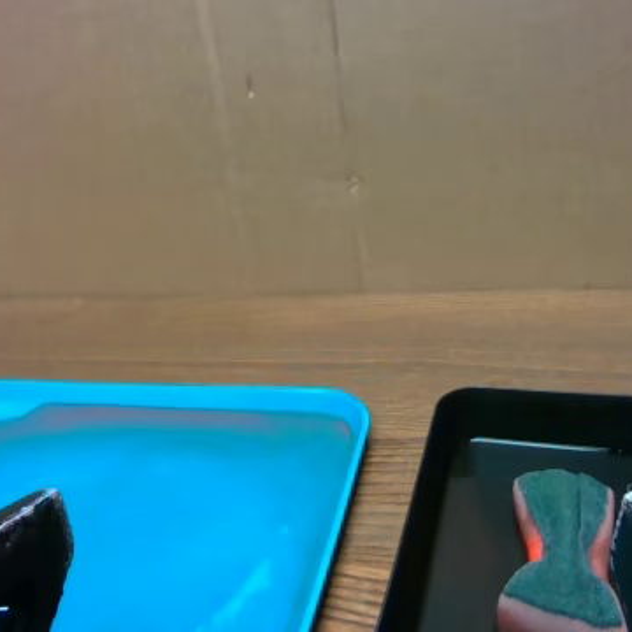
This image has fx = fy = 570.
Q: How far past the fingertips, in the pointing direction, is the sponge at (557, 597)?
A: roughly 0.105 metres
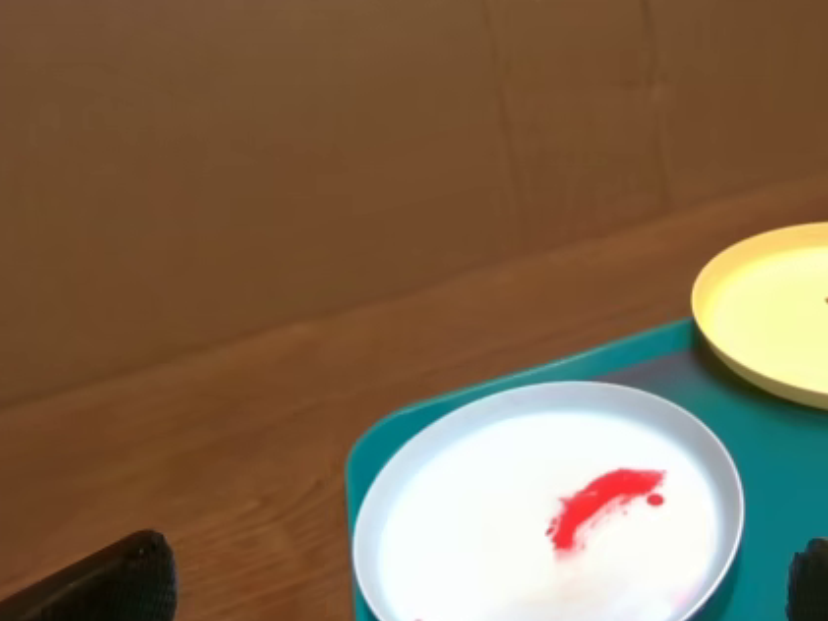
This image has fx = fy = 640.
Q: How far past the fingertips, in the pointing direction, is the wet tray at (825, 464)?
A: roughly 0.185 metres
